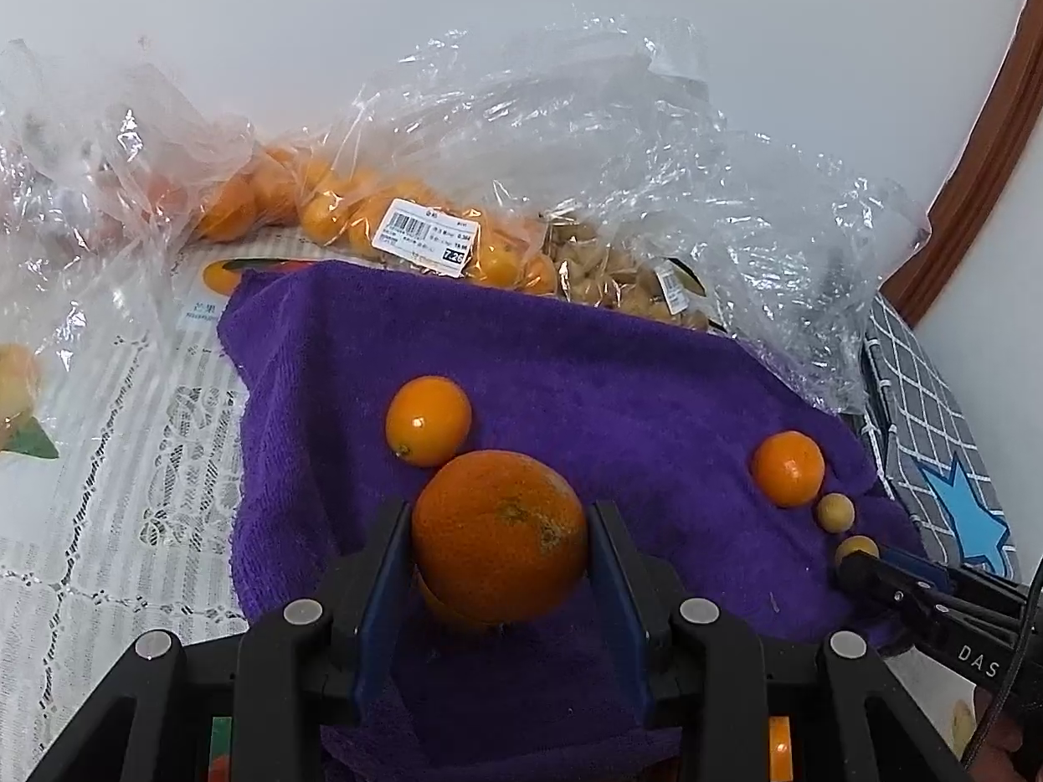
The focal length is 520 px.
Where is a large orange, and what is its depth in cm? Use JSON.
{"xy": [500, 528], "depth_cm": 10.6}
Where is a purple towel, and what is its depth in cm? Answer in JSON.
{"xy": [654, 419], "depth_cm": 27.2}
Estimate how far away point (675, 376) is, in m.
0.30
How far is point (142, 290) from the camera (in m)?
0.20
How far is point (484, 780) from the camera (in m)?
0.09
